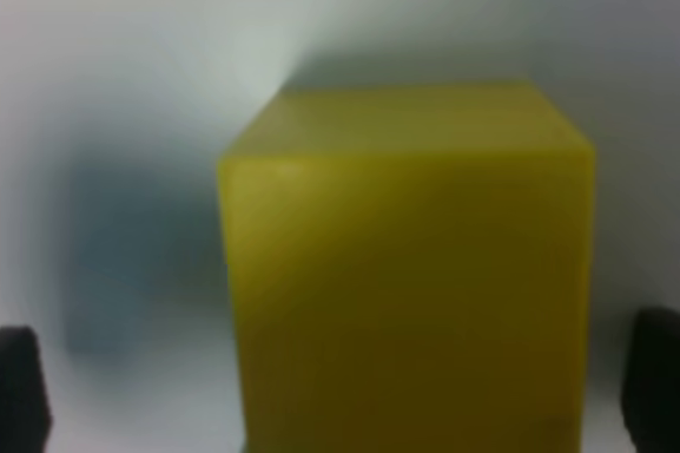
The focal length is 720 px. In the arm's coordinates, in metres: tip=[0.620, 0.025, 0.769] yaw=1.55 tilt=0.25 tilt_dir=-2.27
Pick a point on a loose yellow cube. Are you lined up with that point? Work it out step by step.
Loose yellow cube: at (409, 264)
Going straight down, the gripper lands at: (320, 349)
Offset right in the image ≈ 0.015 m
Offset up in the image ≈ 0.023 m
Image right, in the arm's axes = (cos(yaw), sin(yaw)) = (cos(1.55), sin(1.55)) = (0.021, 1.000)
Image up, in the arm's axes = (-sin(yaw), cos(yaw)) = (-1.000, 0.021)
Move = offset right · image right + offset up · image up = 0.015 · (0.021, 1.000) + 0.023 · (-1.000, 0.021) = (-0.023, 0.015) m
Target = tip + move = (0.620, 0.025) + (-0.023, 0.015) = (0.597, 0.040) m
Length of the move = √((-0.023)² + 0.015²) = 0.027 m
Lined up (within 0.02 m)? 0.027 ≥ 0.02, so no
